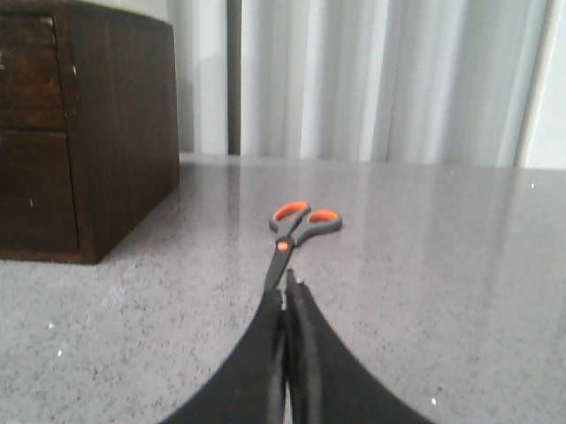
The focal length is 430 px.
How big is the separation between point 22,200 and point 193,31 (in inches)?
18.65

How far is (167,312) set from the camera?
0.315 meters

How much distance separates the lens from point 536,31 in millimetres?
710

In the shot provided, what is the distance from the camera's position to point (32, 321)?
0.982 ft

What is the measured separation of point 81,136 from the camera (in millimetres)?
341

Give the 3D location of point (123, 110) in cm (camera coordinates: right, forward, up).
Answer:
(-14.7, 41.1, 8.5)

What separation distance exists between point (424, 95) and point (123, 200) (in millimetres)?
555

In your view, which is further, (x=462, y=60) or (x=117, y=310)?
(x=462, y=60)

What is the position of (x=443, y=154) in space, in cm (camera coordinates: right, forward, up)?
(29.5, 79.0, 8.6)

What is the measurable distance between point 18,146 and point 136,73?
14.1cm

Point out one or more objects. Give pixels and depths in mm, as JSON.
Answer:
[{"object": "scissors", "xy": [297, 230], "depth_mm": 450}]

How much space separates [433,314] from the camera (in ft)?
1.073

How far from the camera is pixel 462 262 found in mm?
414

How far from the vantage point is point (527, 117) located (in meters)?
0.765

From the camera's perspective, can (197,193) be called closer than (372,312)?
No

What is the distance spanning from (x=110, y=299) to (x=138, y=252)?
0.264 ft

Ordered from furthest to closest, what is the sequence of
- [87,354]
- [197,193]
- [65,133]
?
[197,193] → [65,133] → [87,354]

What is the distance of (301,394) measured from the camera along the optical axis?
76 millimetres
